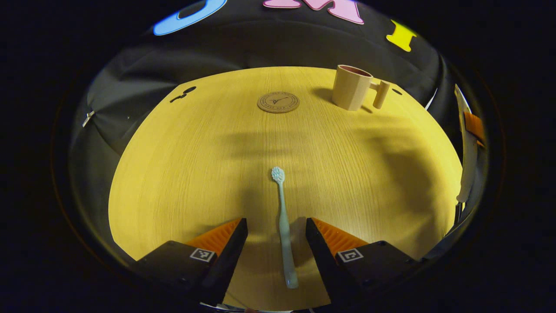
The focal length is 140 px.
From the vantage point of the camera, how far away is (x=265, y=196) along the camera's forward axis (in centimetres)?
17.2

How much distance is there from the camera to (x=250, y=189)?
17.9 centimetres

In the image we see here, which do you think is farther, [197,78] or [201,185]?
[197,78]

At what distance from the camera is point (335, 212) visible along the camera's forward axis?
0.510 feet

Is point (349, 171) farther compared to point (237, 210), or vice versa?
point (349, 171)

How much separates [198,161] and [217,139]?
5.8cm

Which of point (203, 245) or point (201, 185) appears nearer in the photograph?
point (203, 245)

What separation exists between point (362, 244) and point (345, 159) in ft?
0.506

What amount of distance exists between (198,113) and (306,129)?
0.260m

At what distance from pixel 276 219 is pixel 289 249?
0.046 metres

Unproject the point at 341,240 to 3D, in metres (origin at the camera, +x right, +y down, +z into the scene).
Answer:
(0.053, 0.076, 0.088)

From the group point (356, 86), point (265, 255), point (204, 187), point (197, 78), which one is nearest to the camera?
point (265, 255)

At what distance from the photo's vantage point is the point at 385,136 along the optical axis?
233 mm

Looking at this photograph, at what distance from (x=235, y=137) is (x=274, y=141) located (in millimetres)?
70

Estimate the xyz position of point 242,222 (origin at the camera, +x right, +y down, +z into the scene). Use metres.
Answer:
(-0.038, 0.076, 0.130)

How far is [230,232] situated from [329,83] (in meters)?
0.492

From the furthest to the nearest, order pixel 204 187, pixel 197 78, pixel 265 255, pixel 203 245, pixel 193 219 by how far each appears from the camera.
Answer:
1. pixel 197 78
2. pixel 204 187
3. pixel 193 219
4. pixel 265 255
5. pixel 203 245

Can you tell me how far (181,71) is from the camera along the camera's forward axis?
0.361m

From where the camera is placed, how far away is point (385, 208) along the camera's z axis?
150 mm

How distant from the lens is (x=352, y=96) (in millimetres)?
242

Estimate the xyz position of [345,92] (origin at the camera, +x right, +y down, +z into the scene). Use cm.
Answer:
(14.6, -16.3, 24.0)

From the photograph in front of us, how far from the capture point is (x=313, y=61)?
41.5 cm

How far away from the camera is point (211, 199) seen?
169mm
